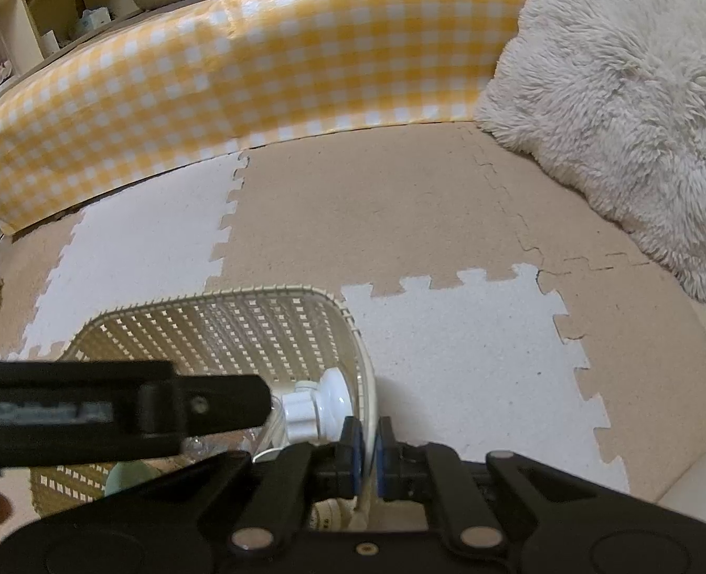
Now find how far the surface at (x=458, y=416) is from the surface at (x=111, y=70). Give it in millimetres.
533 millimetres
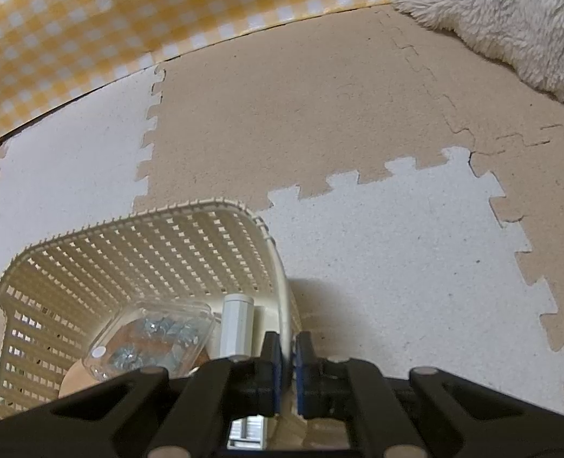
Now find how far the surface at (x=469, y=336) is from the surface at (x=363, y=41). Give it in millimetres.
334 millimetres
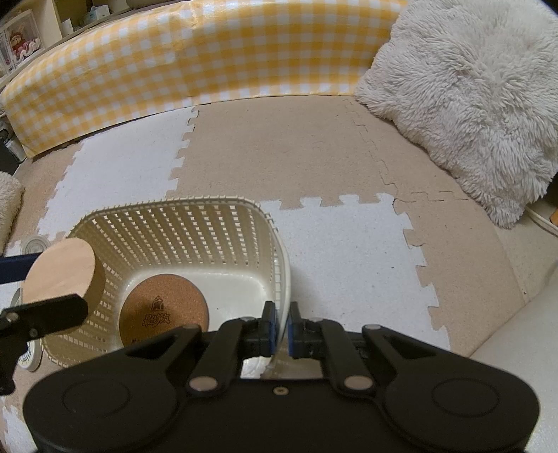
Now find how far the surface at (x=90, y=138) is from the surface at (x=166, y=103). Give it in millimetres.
205 millimetres
